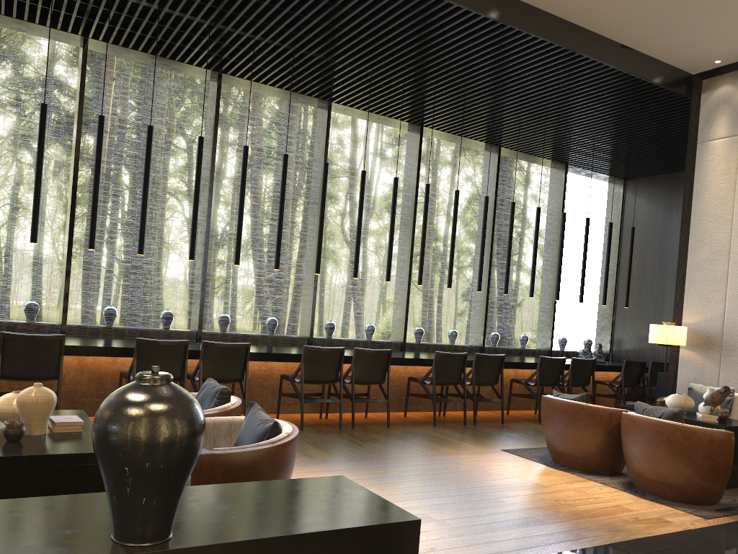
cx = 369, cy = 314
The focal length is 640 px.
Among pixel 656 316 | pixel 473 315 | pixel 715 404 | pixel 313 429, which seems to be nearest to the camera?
pixel 715 404

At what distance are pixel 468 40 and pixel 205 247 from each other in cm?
380

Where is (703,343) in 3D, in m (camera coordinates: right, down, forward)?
(3.65, 0.32, 6.96)

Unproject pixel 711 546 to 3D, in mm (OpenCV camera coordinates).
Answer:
(2007, 1355, 3737)

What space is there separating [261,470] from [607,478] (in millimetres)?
3465

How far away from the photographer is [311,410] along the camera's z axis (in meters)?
7.23

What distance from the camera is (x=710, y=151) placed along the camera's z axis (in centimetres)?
703

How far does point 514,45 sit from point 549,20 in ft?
1.35

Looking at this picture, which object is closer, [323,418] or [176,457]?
[176,457]

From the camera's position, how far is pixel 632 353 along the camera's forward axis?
36.7 feet

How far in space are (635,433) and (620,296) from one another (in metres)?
7.28

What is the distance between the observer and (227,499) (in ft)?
7.35

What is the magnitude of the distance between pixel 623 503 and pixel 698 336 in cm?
326

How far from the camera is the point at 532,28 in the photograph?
5.98 meters

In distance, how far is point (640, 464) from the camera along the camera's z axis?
15.7 feet

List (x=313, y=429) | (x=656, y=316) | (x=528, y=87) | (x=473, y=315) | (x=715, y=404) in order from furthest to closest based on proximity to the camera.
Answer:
(x=656, y=316)
(x=473, y=315)
(x=528, y=87)
(x=313, y=429)
(x=715, y=404)

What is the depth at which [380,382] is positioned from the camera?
684 cm

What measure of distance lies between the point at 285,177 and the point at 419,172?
2.88m

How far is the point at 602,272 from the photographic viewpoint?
451 inches

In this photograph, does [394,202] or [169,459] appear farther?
[394,202]

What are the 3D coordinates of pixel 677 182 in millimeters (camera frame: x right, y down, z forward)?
(5149, -2216, 10663)

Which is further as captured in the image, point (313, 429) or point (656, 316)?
point (656, 316)

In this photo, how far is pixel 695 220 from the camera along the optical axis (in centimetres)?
714
